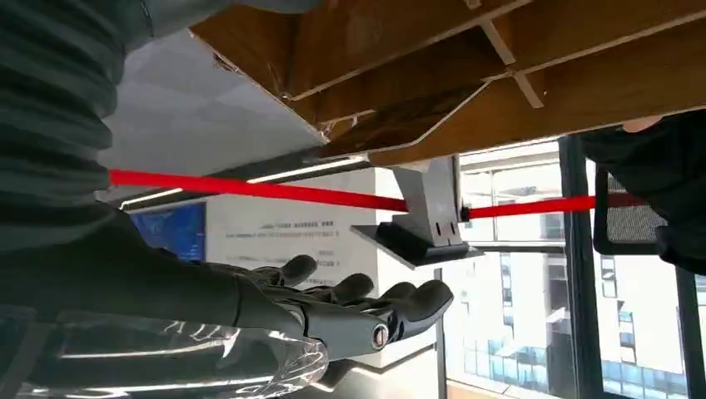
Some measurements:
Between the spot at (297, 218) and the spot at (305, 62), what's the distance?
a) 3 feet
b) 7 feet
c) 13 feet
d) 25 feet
c
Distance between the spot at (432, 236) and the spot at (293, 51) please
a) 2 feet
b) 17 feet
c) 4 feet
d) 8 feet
c
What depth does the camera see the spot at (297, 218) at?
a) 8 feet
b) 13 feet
b
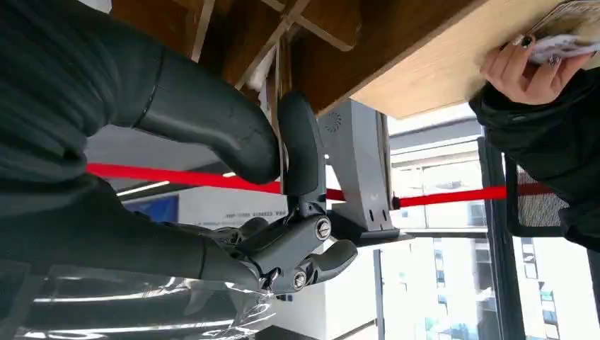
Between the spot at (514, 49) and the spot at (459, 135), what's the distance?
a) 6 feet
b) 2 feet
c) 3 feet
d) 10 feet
d
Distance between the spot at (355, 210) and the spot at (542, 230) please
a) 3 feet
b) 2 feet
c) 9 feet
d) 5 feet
b
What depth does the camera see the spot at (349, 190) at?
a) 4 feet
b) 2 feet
a
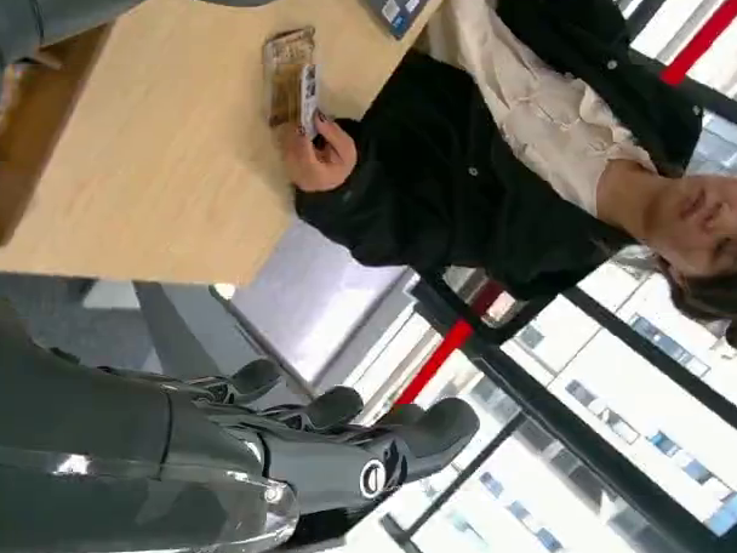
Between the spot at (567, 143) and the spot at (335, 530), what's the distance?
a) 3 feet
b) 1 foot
a
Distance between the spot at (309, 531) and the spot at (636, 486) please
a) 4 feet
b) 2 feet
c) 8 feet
c
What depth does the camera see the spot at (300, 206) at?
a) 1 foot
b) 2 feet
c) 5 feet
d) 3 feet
b
